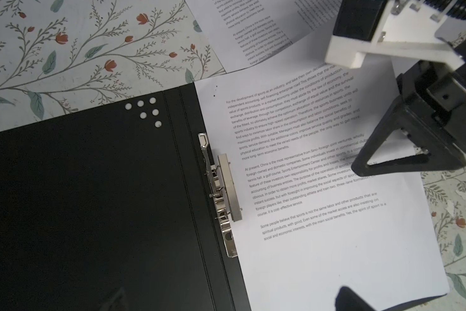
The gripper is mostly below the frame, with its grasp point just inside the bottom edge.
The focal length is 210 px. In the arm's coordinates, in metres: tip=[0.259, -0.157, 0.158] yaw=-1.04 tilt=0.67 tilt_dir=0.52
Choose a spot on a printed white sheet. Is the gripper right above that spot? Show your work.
Printed white sheet: at (336, 251)
Spot straight below the gripper: (226, 255)
Gap right in the image: about 0.124 m
Gap up in the image: about 0.004 m
Image right, in the arm's axes = (cos(yaw), sin(yaw)) = (cos(-1.04), sin(-1.04)) = (0.506, -0.862)
Image up, in the arm's axes = (-sin(yaw), cos(yaw)) = (0.862, 0.506)
Move = gap right * image right + gap up * image up = 0.124 * (0.506, -0.862) + 0.004 * (0.862, 0.506) = (0.066, -0.105) m
Target = tip + move = (0.259, -0.157) + (0.066, -0.105) = (0.325, -0.262) m
Distance to move = sqrt(0.066^2 + (-0.105)^2) = 0.124 m
Lined up (within 0.02 m)? 0.124 >= 0.02, so no
